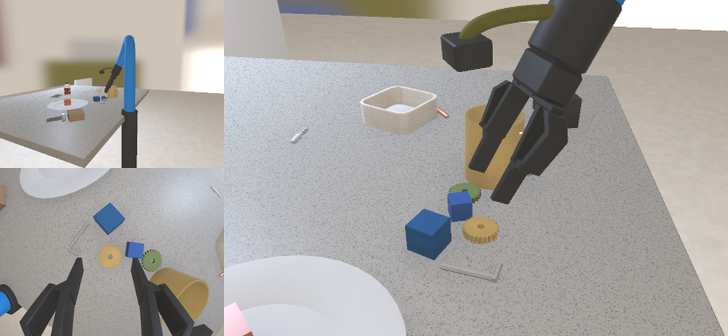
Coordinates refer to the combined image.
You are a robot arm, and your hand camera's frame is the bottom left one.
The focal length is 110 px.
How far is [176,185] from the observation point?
0.671 feet

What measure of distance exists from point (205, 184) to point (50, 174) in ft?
1.387

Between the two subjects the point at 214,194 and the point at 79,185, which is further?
the point at 214,194

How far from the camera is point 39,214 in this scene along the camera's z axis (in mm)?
194

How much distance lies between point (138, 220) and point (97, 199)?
0.288 ft

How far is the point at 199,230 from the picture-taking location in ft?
0.701

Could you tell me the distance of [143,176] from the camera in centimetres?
20.0

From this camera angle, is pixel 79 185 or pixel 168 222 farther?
pixel 168 222

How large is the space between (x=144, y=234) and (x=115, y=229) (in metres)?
0.056

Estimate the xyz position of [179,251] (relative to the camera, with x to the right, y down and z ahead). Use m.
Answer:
(0.147, 0.000, 0.213)

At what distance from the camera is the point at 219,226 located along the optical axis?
8.56 inches

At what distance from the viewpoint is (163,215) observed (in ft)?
0.679

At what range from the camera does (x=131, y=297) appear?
0.702ft

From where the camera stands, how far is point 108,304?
8.37 inches

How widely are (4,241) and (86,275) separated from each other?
9.49 inches

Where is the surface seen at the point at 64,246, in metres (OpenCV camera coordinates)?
(-0.092, -0.011, 0.201)

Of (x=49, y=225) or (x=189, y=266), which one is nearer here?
(x=49, y=225)
